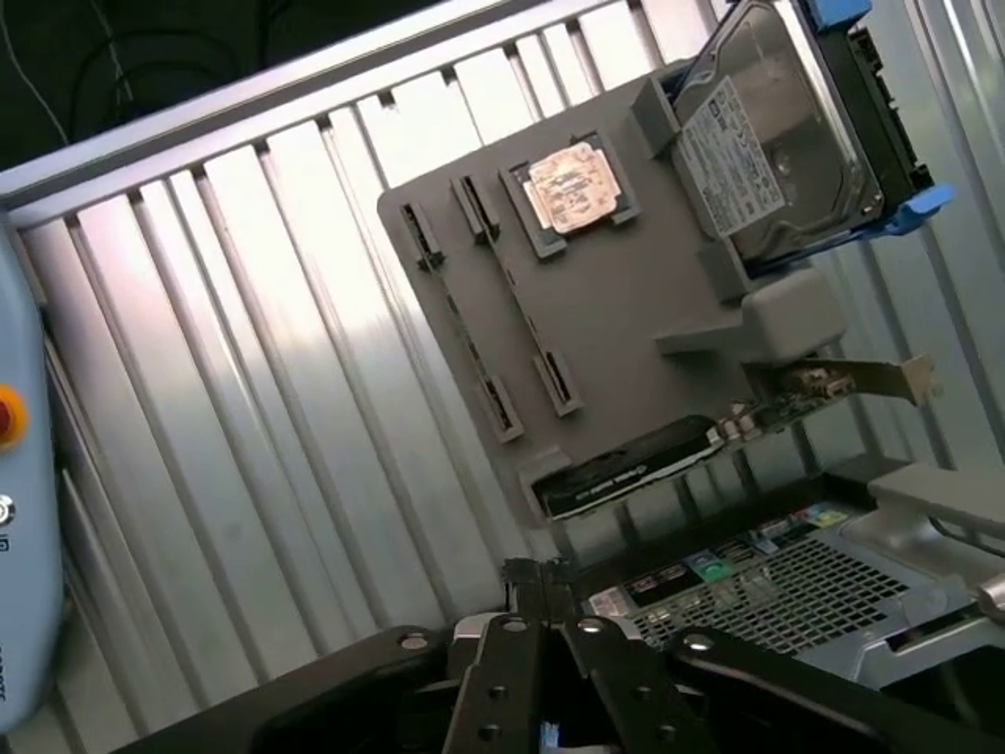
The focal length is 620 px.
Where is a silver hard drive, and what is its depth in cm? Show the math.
Location: (770, 156)
Endpoints: (716, 34), (808, 245)
Size in pixels = √((808 - 716)² + (245 - 34)²) = 230 px
Physical size ≈ 10.0 cm
Distance = focal length · physical size / size in pixels = 620 · 10.0 / 230 = 27.0 cm
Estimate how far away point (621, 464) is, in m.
0.299
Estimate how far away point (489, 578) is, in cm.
36.9
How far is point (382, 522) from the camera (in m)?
0.368
